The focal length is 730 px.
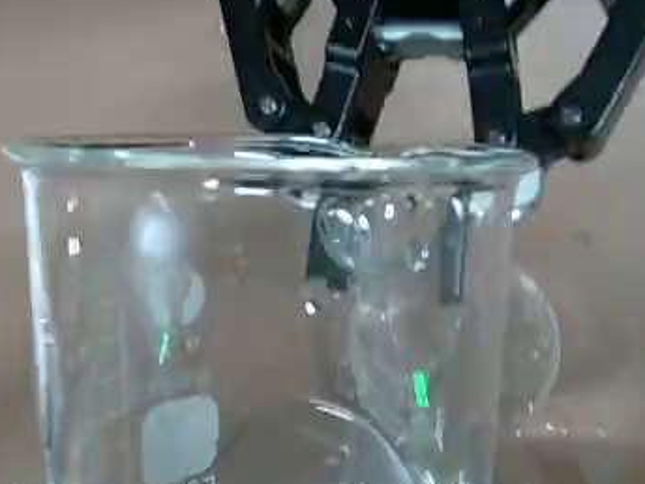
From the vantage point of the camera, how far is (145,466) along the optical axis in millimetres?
143

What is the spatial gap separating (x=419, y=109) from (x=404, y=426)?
279 mm

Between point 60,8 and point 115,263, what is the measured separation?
429 mm

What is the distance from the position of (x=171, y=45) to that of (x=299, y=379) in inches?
14.49

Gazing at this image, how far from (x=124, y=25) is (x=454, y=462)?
15.94 inches

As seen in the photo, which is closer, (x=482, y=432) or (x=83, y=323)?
(x=83, y=323)

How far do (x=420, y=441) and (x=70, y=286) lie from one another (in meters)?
0.085

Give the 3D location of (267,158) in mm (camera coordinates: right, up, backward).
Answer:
(-11, 16, -140)

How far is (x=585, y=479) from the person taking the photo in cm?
31.6

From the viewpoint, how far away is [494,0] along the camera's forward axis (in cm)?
19.3

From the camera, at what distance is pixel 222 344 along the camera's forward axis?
5.84 inches

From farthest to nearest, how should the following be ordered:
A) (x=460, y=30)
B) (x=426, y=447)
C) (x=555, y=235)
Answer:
(x=555, y=235) > (x=460, y=30) > (x=426, y=447)

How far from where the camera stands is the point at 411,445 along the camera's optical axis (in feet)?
0.539

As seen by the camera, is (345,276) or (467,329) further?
(467,329)

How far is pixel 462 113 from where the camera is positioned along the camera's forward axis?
16.06 inches

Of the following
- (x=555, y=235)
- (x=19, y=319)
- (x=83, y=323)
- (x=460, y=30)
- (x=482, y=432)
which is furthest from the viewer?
(x=19, y=319)

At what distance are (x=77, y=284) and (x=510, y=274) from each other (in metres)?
0.264

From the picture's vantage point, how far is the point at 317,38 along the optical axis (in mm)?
453

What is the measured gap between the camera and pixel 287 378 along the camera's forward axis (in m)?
0.153

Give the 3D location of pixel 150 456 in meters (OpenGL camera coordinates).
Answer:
(-0.034, -0.043, -0.143)

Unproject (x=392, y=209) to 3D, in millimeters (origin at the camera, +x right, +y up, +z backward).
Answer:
(15, 7, -153)

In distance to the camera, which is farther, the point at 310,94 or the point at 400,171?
the point at 310,94

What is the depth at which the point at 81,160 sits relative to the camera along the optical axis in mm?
135
